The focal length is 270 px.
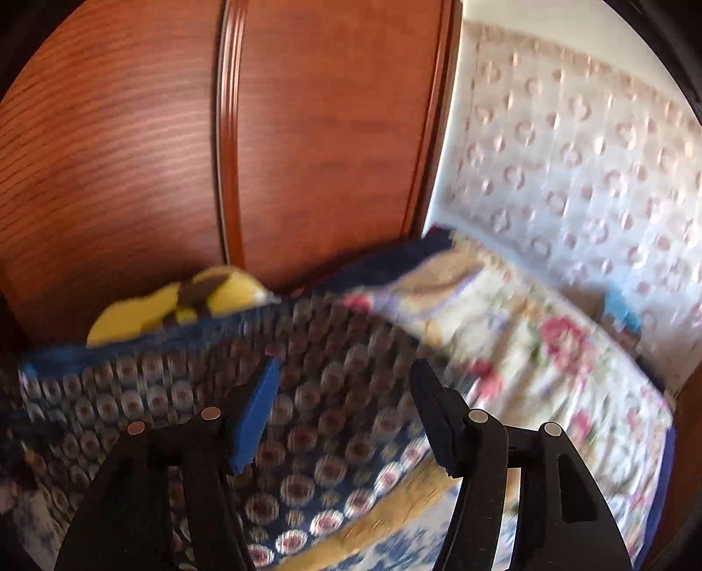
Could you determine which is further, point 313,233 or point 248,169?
point 313,233

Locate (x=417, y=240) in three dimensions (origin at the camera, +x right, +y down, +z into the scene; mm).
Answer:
(271, -187, 966)

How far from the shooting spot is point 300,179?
2.102 ft

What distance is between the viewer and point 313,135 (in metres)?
0.584

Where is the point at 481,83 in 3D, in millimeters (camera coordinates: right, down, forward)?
(899, -1361, 1212)

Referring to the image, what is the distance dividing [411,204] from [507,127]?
1.060 m

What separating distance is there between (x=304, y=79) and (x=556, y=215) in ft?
5.096

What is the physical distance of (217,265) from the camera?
2.150 ft

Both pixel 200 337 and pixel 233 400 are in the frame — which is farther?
pixel 200 337

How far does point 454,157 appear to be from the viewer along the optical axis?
1.644 metres

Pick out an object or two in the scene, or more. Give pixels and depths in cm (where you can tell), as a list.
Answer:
- shorts [307, 422]
- rose-patterned quilt [549, 343]: 66.0 cm

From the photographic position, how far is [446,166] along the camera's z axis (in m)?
1.723

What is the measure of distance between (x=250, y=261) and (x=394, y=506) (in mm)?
657

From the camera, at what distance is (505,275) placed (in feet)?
2.974

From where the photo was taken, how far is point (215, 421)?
71 millimetres

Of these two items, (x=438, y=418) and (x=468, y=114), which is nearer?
(x=438, y=418)

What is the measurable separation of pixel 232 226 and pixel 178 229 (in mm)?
134

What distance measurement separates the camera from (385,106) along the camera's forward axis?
64.9cm
